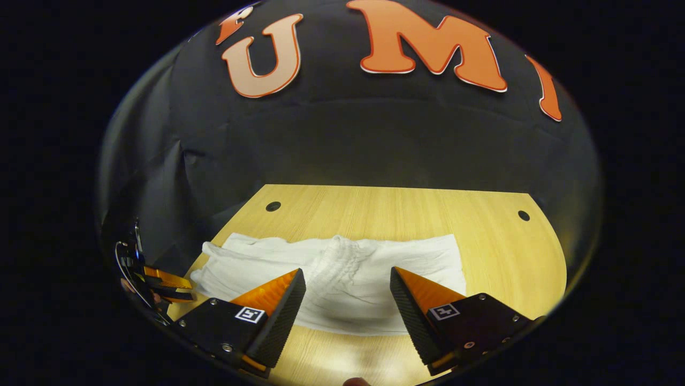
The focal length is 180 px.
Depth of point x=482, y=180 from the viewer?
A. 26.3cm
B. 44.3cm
B

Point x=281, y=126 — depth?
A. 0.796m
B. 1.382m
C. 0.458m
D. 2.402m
C

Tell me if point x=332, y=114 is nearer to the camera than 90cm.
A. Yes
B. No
A

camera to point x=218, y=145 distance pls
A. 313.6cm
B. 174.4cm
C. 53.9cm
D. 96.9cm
C

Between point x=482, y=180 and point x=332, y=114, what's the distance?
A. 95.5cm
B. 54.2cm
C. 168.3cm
B

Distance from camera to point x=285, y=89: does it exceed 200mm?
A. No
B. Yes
B

